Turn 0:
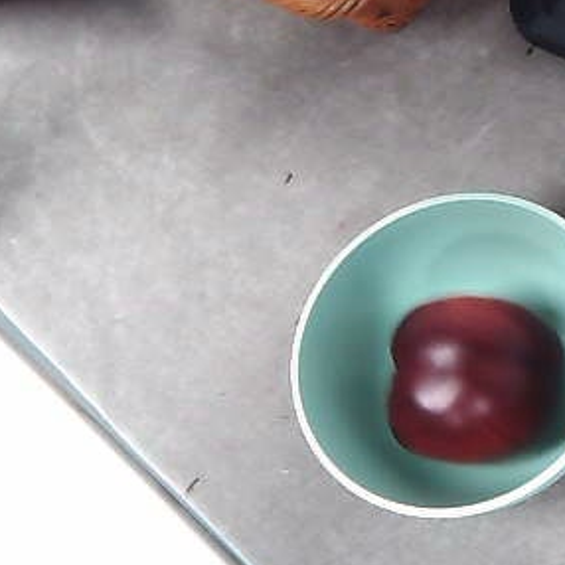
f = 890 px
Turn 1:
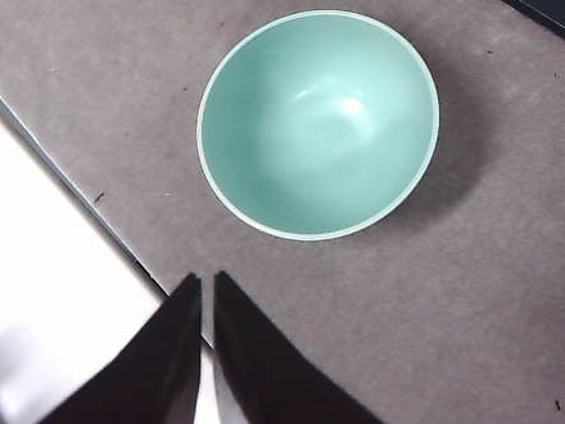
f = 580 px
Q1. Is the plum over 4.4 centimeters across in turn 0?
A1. yes

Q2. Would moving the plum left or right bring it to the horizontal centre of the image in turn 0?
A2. left

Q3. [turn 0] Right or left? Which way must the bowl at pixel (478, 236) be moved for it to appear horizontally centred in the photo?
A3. left

